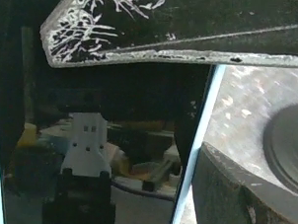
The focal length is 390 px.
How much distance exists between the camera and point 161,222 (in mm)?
155

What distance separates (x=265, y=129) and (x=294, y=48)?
0.37 meters

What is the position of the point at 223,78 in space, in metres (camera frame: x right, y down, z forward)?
(0.089, -0.041, 0.484)

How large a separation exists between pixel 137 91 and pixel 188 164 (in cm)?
3.6

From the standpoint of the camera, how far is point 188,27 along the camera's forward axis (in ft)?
0.34

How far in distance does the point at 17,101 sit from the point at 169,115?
0.05 m

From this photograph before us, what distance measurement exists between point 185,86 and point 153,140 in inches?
0.92

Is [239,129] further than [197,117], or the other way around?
[239,129]

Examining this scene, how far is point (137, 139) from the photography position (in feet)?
0.44

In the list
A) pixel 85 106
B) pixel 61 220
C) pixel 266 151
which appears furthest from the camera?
pixel 266 151

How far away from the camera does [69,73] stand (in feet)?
0.38

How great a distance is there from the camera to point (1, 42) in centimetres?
10.9

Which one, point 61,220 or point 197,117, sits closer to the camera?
point 197,117

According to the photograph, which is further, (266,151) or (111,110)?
(266,151)

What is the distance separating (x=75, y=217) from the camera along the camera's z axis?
15.1cm

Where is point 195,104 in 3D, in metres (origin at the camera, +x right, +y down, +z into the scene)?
(0.015, -0.003, 0.127)

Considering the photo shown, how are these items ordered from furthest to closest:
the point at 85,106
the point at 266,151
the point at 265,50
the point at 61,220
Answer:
the point at 266,151 → the point at 61,220 → the point at 85,106 → the point at 265,50

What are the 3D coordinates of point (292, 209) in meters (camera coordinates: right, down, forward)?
(0.031, 0.021, 0.089)

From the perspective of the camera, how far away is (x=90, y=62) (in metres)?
0.11

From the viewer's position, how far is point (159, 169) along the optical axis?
14.1 cm

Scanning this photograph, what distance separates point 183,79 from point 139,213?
60 millimetres

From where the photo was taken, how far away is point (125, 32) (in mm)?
103

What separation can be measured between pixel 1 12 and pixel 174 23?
0.157 ft
